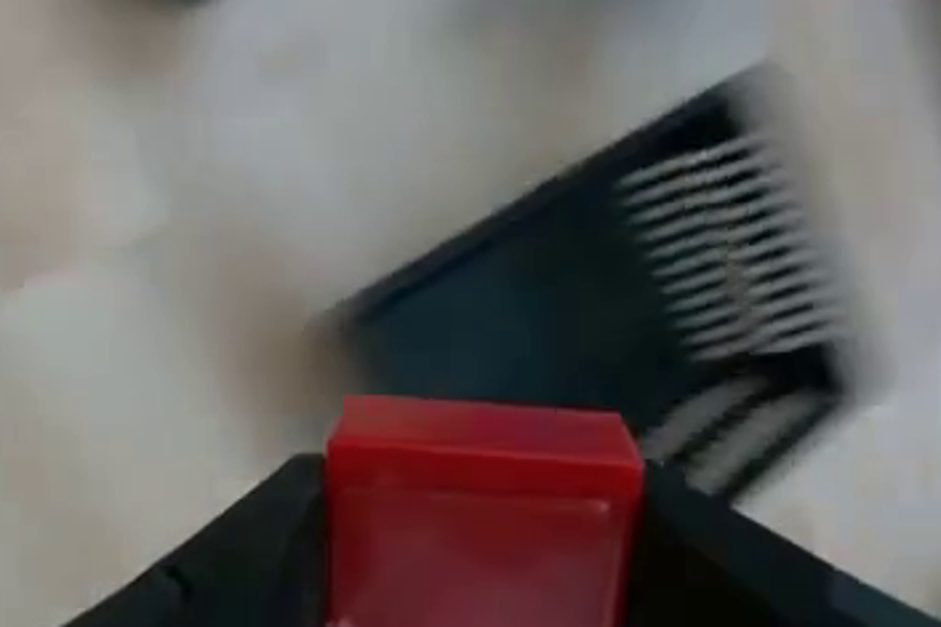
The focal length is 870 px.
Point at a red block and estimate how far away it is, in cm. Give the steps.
Position in the image: (483, 492)
Endpoints: (329, 609), (619, 614)
Span in the image = √((619 − 329)² + (614 − 609)²) = 290 px
True span ≈ 3.1 cm
Distance = focal length × true span / span in the image = 870 × 3.1 / 290 = 9.3 cm
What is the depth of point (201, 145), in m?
0.248
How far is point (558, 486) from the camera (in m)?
0.090
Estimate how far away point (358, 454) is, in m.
0.090
